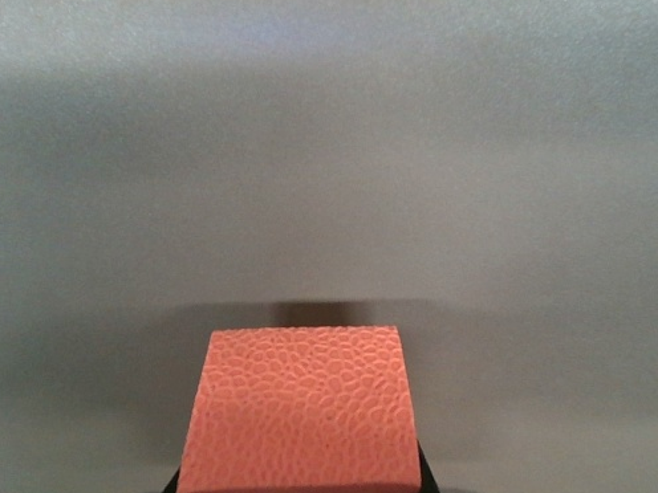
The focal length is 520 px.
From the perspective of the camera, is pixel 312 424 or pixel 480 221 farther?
pixel 480 221

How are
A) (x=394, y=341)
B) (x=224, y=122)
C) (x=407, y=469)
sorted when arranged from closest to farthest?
1. (x=407, y=469)
2. (x=394, y=341)
3. (x=224, y=122)

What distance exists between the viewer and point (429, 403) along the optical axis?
0.21 meters

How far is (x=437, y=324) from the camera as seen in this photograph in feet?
0.63

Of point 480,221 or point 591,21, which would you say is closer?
point 591,21

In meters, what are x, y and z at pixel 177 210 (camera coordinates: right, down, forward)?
(-0.054, -0.013, 0.185)

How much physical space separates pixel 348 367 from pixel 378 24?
0.10m

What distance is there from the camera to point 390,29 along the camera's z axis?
0.520ft

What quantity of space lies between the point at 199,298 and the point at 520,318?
0.12 metres

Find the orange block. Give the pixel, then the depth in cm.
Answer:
[297,422], 12.4 cm

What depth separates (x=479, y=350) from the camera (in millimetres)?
195

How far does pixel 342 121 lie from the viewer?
16.9cm

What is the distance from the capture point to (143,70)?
0.554 feet

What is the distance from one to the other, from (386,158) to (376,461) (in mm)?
97

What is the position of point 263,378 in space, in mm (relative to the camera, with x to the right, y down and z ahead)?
(-18, 35, 136)

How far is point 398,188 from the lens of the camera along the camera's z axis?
0.18 m

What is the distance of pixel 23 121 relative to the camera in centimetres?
17.8

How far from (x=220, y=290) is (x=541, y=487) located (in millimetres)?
163
